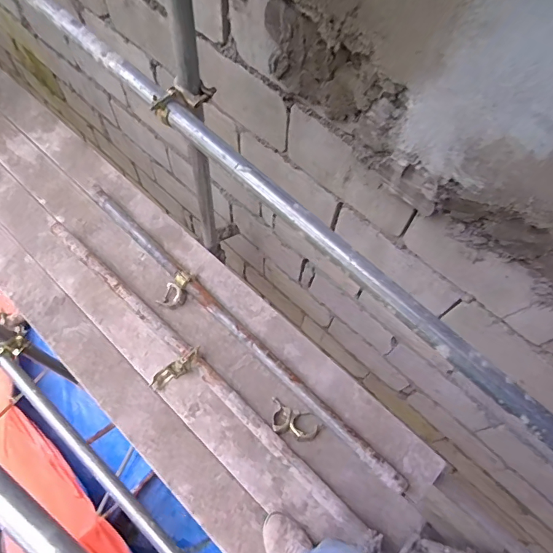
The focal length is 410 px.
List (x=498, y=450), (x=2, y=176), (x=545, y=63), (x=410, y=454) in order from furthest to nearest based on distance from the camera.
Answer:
(x=2, y=176)
(x=498, y=450)
(x=410, y=454)
(x=545, y=63)

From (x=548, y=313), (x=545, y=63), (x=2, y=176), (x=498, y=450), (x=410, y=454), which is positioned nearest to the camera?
(x=545, y=63)

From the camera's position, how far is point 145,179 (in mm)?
2414

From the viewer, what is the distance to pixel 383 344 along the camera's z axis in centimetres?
159.7

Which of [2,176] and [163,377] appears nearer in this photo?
[163,377]

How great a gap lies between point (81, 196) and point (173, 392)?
913 mm

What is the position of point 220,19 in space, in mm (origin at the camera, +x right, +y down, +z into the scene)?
(-137, -628, 995)

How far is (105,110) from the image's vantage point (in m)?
2.108

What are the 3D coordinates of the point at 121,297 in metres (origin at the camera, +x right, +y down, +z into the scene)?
(-0.535, 0.073, 1.411)

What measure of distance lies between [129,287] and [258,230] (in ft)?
1.860

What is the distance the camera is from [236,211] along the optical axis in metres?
1.768

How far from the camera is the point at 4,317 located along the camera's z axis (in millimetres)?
1495

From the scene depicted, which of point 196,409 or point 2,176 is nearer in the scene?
point 196,409

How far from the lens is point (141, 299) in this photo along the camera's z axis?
1.440 meters

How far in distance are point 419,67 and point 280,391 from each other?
0.992 metres

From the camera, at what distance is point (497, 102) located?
602 mm

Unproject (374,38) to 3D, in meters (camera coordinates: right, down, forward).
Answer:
(0.164, -0.398, 0.681)

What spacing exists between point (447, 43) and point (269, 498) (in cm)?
119.0

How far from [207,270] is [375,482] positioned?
2.930ft

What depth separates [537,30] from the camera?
51.3cm

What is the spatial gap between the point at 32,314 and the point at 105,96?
1155mm

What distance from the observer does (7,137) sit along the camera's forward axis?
71.62 inches

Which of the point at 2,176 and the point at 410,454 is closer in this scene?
the point at 410,454
